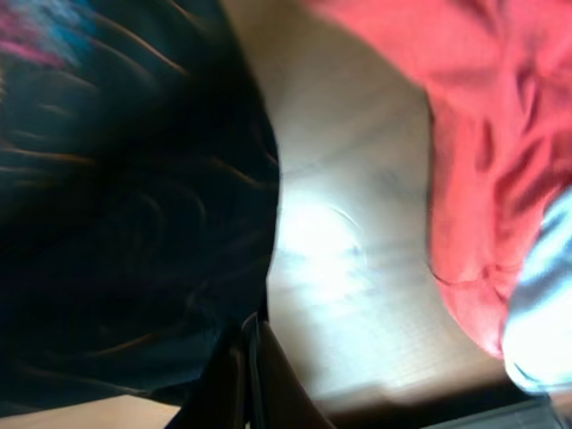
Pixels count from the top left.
I'd like to know the distance between pixel x=176, y=370 and pixel x=324, y=26. Use mm. Tell me briefly.
Close to 222 millimeters.
Pixel x=176, y=370 — depth (mm)? Tell me briefly.
Maybe 253 millimeters.
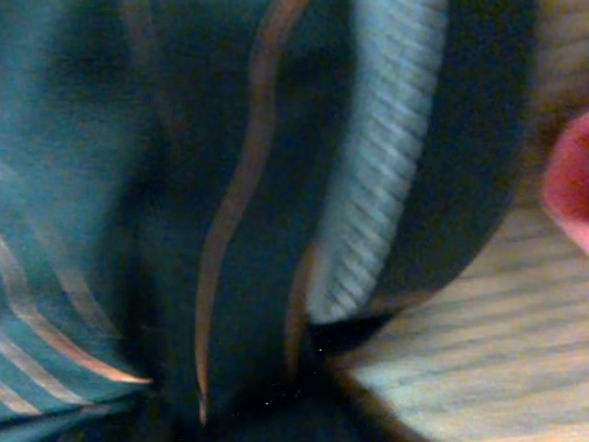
I'd like to know the distance between pixel x=212, y=332 and pixel x=413, y=397. Use mm. Tell me briefly.
Close to 43 millimeters.
Pixel x=54, y=371 — depth (mm)? Tell me briefly.
Maybe 104 millimeters.
